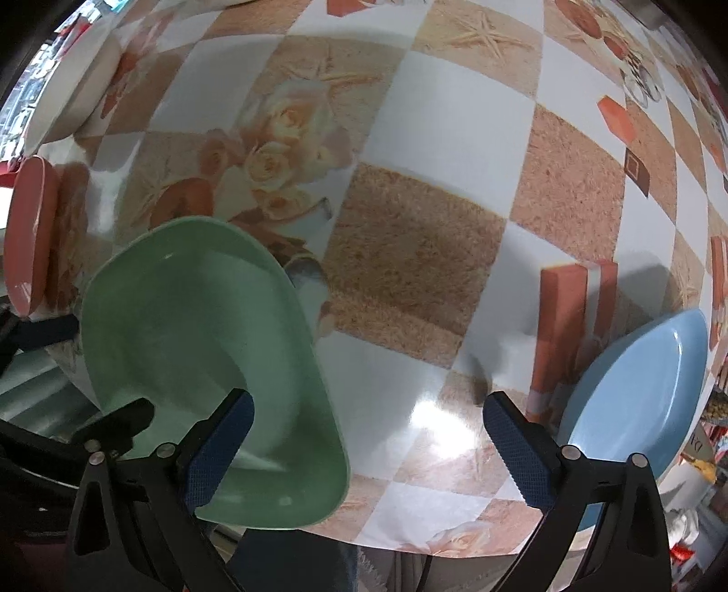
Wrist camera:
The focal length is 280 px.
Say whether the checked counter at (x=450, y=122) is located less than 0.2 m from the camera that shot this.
Yes.
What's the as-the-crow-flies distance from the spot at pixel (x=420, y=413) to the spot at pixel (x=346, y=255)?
~0.083 m
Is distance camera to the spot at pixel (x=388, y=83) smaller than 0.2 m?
Yes.
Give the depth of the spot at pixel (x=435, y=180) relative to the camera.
It's roughly 0.111 m from the lens.
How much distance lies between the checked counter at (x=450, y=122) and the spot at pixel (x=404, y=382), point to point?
About 0.124 m apart.
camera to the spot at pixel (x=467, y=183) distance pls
I'd estimate 0.111 m.
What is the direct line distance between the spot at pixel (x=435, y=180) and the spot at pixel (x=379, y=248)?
About 0.039 m apart.
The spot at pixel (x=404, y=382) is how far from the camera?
Looks like 0.130 m.
